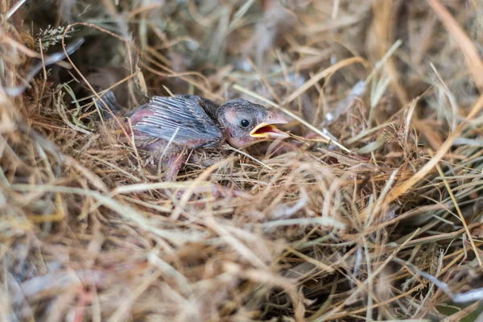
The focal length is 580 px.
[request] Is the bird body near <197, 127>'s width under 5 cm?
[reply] Yes
